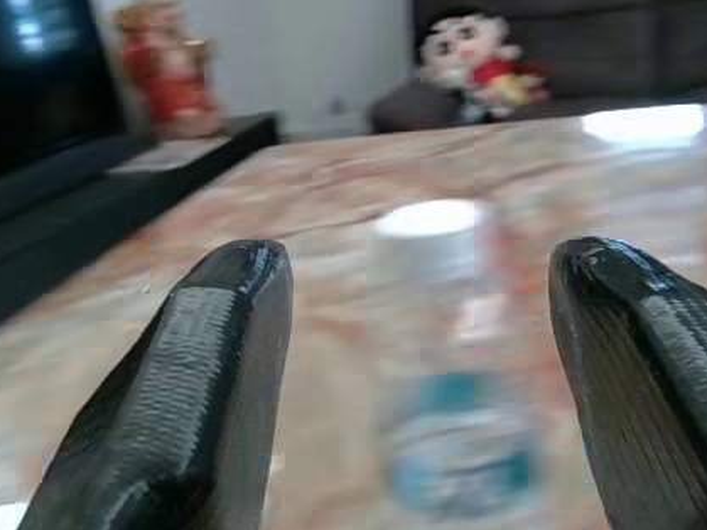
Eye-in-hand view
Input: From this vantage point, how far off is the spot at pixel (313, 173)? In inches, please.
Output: 31.9
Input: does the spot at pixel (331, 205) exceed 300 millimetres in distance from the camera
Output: Yes.
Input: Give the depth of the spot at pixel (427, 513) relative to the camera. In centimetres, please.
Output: 23.8
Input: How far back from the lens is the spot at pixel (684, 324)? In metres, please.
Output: 0.069
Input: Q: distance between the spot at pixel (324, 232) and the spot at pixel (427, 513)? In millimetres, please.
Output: 385
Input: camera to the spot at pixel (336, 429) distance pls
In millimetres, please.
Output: 338
